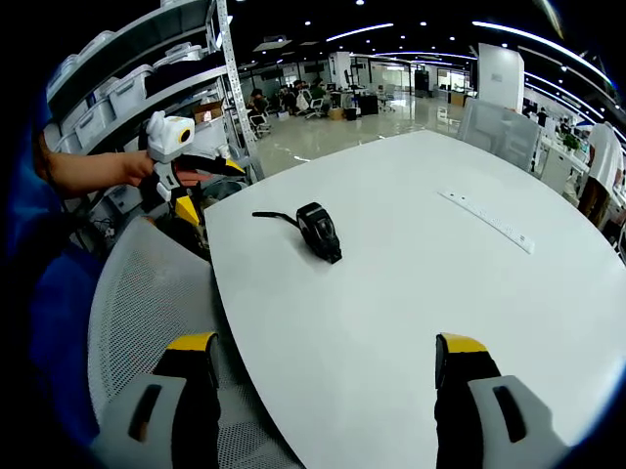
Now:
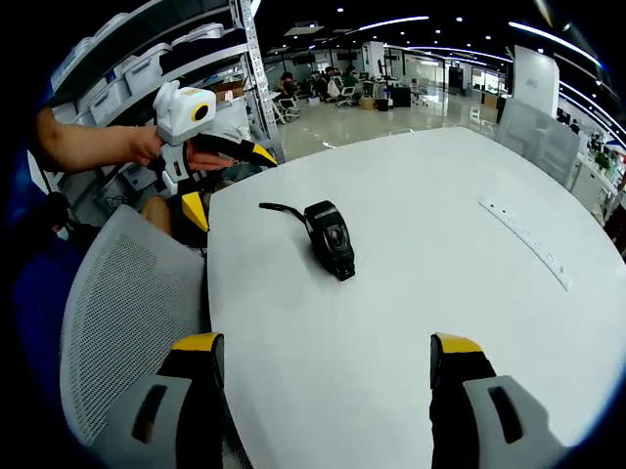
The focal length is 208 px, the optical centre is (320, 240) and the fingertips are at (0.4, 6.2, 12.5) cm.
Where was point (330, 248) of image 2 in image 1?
[320, 237]
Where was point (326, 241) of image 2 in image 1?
[317, 232]
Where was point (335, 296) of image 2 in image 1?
[329, 279]
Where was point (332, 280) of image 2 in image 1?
[324, 264]
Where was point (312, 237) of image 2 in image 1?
[304, 233]
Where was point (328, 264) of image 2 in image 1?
[320, 251]
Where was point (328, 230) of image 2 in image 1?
[318, 222]
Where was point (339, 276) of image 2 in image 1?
[329, 260]
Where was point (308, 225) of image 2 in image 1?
[301, 222]
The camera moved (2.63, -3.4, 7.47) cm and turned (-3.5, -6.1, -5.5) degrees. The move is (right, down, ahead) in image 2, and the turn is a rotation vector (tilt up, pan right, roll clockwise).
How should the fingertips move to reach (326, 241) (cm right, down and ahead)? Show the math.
In image 1: (317, 232)
Lens distortion: small
Without the rotation = (317, 232) rotated by (3.5, 6.1, 5.5) degrees = (341, 220)
Shift in y = 220 - 241 = -21 px
Pixels from centre = 220 - 240 = -20 px
Depth = (focal length × move down - pixels from centre × move ahead) / shift = (208 × (-3.4) - (-20) × 7.47) / (-21) = (-707.2 - (-149.4)) / (-21) = -557.8 / (-21) = 26.6 cm
Right of the camera = (x - centre x) × depth / focal length = (326 - 320) × 26.6 / 208 = 0.8 cm
Down from the camera = (y - centre y) × depth / focal length = (241 - 240) × 26.6 / 208 = 0.1 cm
From the fingertips = (right, down, depth) - fingertips = (0.8, 0.1, 26.6) - (0.4, 6.2, 12.5) = (0.4, -6.1, 14.1) cm
Would the fingertips close on that exact spot? no
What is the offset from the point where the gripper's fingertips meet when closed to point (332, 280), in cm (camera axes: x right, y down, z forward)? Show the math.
In image 1: (324, 264)
Lens distortion: small
Without the rotation = (324, 264) rotated by (3.5, 6.1, 5.5) degrees = (344, 253)
Shift in y = 253 - 280 = -27 px
Pixels from centre = 253 - 240 = 13 px
Depth = (focal length × move down - pixels from centre × move ahead) / shift = (208 × (-3.4) - 13 × 7.47) / (-27) = (-707.2 - 97.11) / (-27) = -804.31 / (-27) = 29.8 cm
Right of the camera ≈ 1.7 cm
Down from the camera ≈ 5.9 cm
From the fingertips = (right, down, depth) - fingertips = (1.7, 5.9, 29.8) - (0.4, 6.2, 12.5) = (1.3, -0.3, 17.3) cm
Would the fingertips close on that exact spot? no
